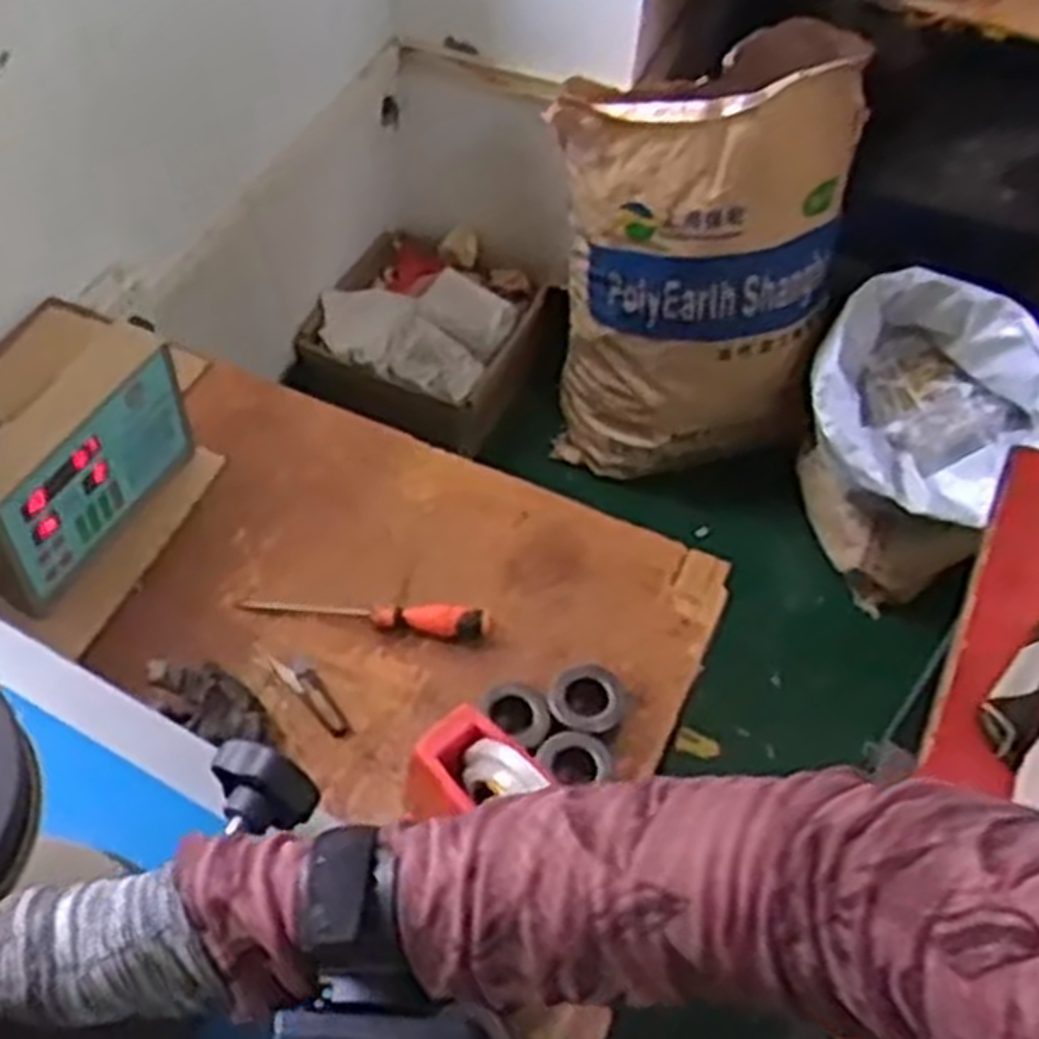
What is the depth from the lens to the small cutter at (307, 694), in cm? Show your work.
Edge pixels: (269, 656), (345, 737)
True span parallel to the image plane ≈ 9.3 cm
Span in the image = sqrt((345 - 269)^2 + (737 - 656)^2) = 111 px
Focal length ≈ 1220 px
Depth = focal length * true span / span in the image = 1220 * 9.3 / 111 = 102.2 cm
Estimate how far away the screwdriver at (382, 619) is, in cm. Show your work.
Edge pixels: (245, 601), (485, 637)
True span parallel to the image plane ≈ 21.0 cm
Span in the image = sqrt((485 - 245)^2 + (637 - 601)^2) = 243 px
Depth = focal length * true span / span in the image = 1220 * 21.0 / 243 = 105.4 cm
